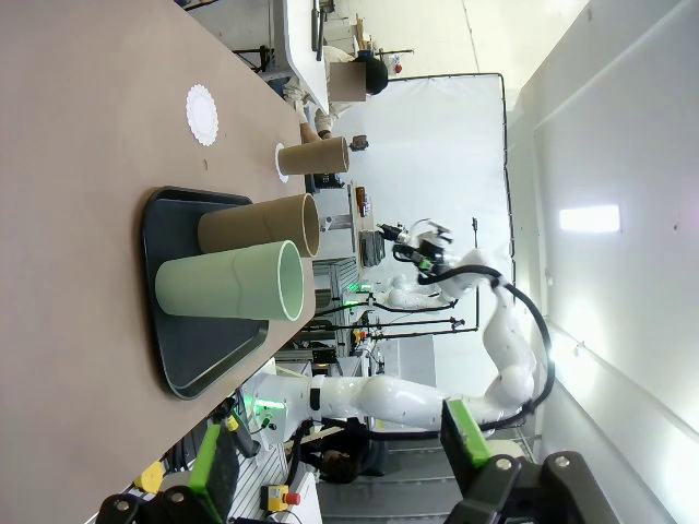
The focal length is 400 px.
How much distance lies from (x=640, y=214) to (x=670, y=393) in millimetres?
1165

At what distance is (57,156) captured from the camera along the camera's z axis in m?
0.272

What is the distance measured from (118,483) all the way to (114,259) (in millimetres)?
230

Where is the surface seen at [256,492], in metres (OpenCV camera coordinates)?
(-0.234, 0.606, 0.946)

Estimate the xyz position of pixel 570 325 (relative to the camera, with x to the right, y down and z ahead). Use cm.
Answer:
(206.7, 50.0, 315.8)

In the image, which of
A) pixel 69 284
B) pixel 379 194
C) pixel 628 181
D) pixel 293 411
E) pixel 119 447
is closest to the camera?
pixel 69 284

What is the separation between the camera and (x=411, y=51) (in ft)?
12.018

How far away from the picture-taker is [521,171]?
3.639m

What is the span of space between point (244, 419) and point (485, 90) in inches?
136.92

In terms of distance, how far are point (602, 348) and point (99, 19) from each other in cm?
335.0

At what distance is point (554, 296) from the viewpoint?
137.37 inches

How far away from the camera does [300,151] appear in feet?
2.859

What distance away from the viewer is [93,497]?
0.904ft

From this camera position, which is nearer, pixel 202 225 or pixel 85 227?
pixel 85 227

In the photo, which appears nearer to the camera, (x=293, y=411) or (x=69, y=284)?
(x=69, y=284)

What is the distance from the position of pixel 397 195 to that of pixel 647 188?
2.104m

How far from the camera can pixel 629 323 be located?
223.0 cm

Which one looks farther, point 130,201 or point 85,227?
point 130,201

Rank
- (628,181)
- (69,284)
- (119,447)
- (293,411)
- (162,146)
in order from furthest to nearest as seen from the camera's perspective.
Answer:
(628,181) → (293,411) → (162,146) → (119,447) → (69,284)

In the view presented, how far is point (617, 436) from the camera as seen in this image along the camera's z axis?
2248 mm

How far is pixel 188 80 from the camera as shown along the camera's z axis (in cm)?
49.2

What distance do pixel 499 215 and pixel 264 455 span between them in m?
3.059

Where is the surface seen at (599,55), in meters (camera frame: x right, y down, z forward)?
(1.919, -1.611, 2.202)
